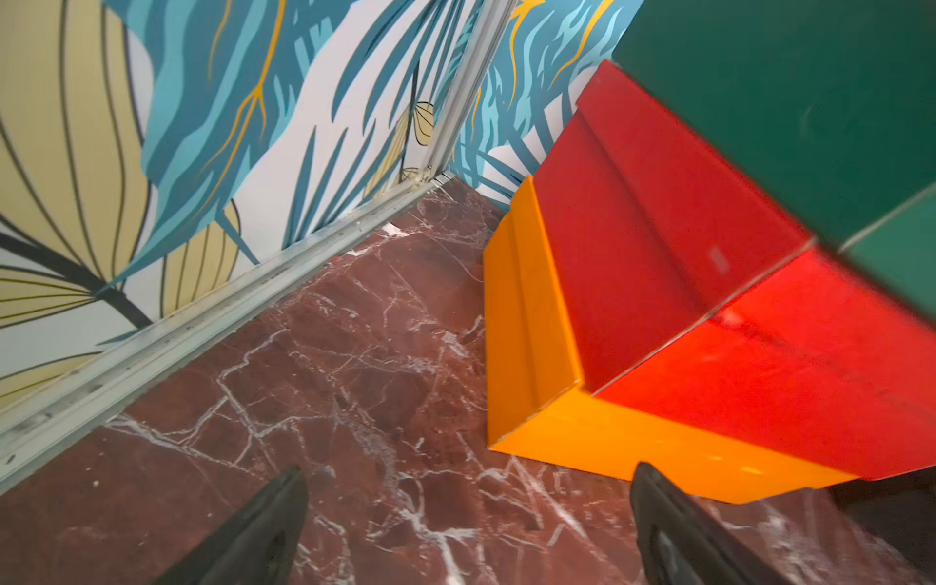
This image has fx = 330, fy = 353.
[request] Sideways distance, fingertips to the green shoebox at [801, 84]? Answer in m.
[reply] right by 0.137 m
[request] How much more must the gripper move forward for its fingers to be level with the green shoebox at [801, 84]? Answer in m.
[reply] approx. 0.094 m
[request] For the gripper to line up with the green shoebox at [801, 84], what vertical move in the tool frame is needed? Answer in m.
[reply] up by 0.099 m
